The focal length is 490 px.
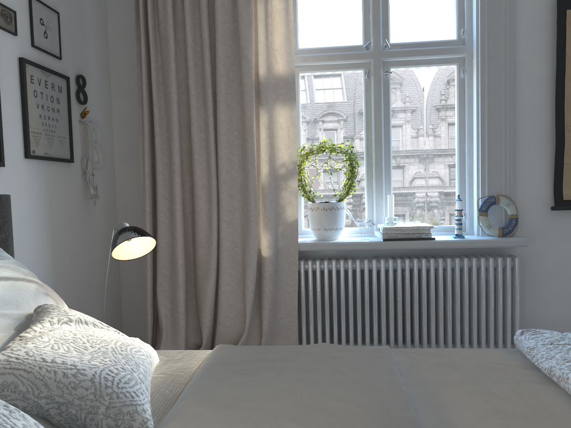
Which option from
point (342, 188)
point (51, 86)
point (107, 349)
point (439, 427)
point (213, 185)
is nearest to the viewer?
point (439, 427)

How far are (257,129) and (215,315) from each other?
1025 mm

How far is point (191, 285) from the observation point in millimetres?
2685

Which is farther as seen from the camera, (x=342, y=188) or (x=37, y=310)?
(x=342, y=188)

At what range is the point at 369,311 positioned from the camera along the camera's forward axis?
9.24 feet

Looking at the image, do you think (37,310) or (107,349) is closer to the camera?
(107,349)

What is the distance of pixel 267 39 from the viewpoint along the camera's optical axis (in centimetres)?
253

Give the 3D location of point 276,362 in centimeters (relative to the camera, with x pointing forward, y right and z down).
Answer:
(126, -2, 36)

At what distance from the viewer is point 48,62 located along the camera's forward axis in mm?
2261

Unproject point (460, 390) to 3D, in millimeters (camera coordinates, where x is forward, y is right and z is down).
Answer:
(1160, 410, 393)

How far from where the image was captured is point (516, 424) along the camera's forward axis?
97cm

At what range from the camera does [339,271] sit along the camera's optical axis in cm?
282

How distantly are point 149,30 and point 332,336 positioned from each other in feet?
6.38

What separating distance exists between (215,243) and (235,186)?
1.05 ft

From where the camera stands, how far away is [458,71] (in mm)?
2777

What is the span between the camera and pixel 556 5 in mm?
2609

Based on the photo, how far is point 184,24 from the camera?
263 centimetres

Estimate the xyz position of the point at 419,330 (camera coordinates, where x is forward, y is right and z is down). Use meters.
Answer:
(2.80, 0.76, 0.61)

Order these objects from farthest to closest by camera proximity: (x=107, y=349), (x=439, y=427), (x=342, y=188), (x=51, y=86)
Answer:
1. (x=342, y=188)
2. (x=51, y=86)
3. (x=107, y=349)
4. (x=439, y=427)

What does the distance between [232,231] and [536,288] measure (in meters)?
1.69

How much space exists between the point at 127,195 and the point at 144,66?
76 centimetres

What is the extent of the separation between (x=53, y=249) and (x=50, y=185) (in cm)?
29

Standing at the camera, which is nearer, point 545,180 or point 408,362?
point 408,362
